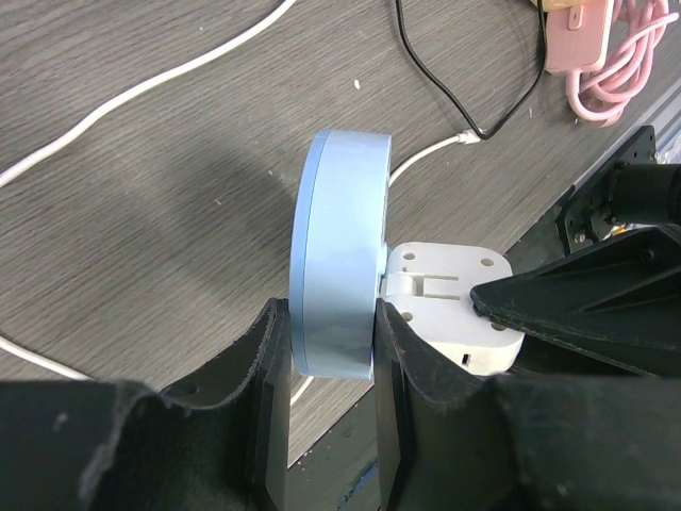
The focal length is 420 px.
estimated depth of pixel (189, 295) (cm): 22
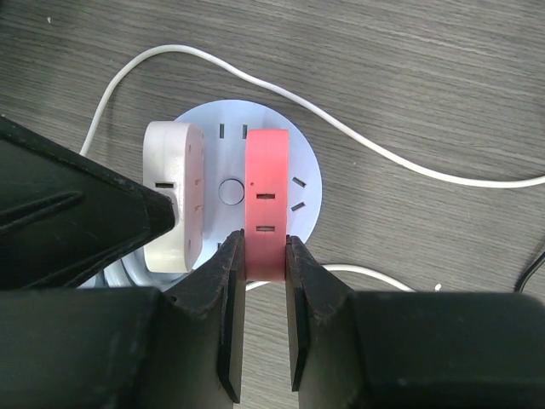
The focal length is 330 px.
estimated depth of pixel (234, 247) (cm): 12
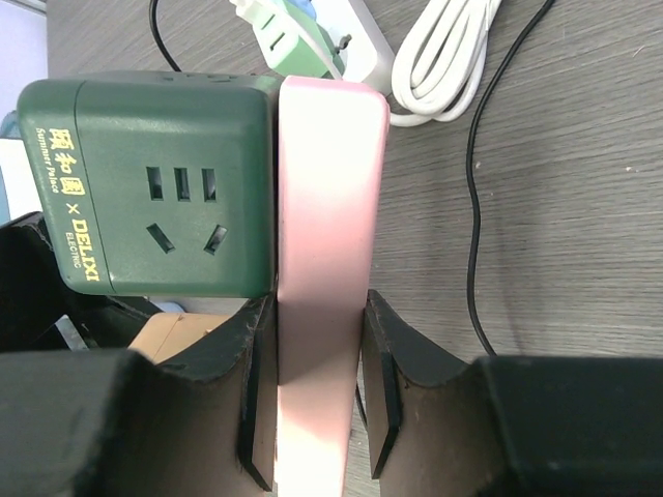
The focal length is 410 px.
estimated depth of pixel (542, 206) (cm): 21
